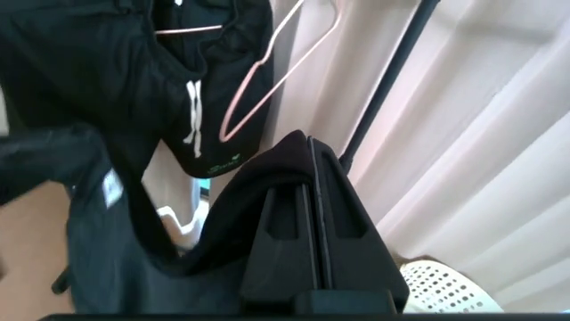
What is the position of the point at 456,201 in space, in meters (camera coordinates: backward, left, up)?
(-0.834, -0.501, -0.123)

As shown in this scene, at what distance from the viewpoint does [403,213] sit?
93.1cm

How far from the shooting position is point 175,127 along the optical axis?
1.754ft

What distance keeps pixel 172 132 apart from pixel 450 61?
0.605m

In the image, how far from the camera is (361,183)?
0.957 metres

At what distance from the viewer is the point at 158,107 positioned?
478 mm

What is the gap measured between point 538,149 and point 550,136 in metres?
0.038

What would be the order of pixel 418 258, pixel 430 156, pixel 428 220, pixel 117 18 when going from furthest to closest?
pixel 418 258 → pixel 428 220 → pixel 430 156 → pixel 117 18

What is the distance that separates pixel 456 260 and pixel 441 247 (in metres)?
0.104

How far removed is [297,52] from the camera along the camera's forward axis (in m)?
0.638

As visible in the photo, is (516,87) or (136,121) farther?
(516,87)

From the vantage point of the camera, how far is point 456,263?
41.41 inches

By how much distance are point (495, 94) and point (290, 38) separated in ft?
1.461

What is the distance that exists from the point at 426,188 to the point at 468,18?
0.448 meters

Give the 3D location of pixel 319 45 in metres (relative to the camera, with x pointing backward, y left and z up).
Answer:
(-0.643, -0.079, 0.254)

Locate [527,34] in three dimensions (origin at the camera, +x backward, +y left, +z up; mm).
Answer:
(-530, -450, 230)

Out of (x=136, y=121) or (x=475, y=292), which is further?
(x=475, y=292)

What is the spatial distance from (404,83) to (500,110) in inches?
8.26

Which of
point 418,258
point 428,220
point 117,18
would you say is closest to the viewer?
point 117,18

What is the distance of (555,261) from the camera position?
0.904 m

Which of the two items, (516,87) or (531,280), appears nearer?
(516,87)

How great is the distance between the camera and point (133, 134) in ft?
1.868

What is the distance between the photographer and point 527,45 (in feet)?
1.762
